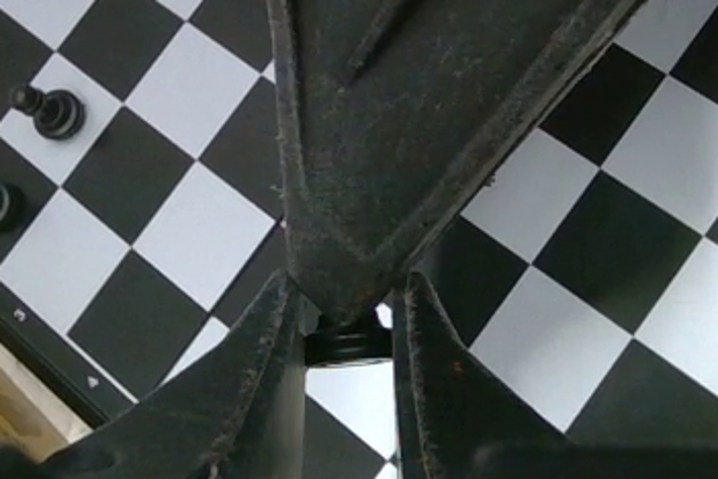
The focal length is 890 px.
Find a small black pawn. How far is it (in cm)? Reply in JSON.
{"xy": [52, 107], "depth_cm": 26.4}
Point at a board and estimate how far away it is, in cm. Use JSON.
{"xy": [684, 252], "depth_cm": 22.7}
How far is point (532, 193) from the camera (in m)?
0.24
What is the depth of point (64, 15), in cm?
28.2
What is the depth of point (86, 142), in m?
0.27
